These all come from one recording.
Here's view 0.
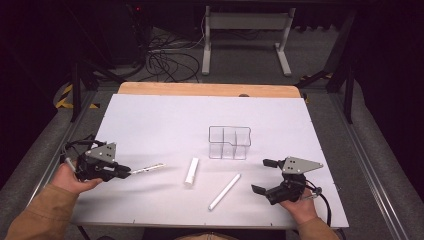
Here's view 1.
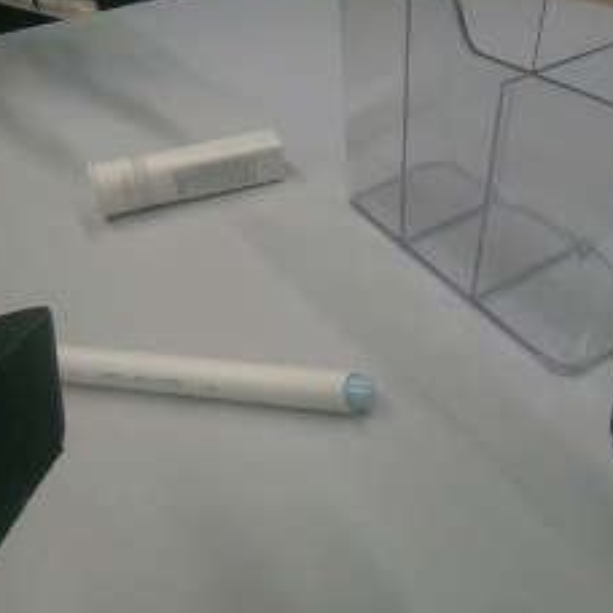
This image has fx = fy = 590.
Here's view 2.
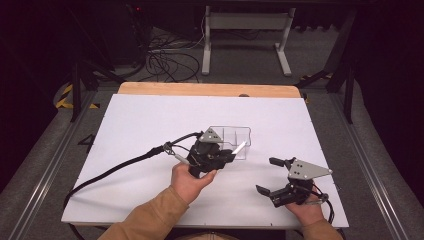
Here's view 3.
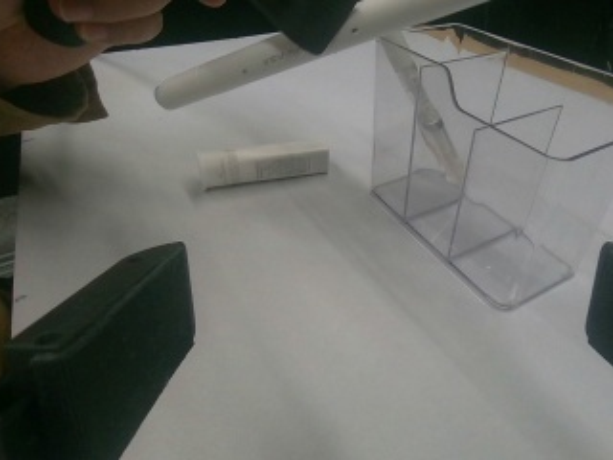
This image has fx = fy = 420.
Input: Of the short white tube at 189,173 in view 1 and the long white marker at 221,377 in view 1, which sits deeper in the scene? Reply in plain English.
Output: The short white tube is further away.
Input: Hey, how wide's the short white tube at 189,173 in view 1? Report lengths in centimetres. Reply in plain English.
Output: I'd estimate 2.4 cm.
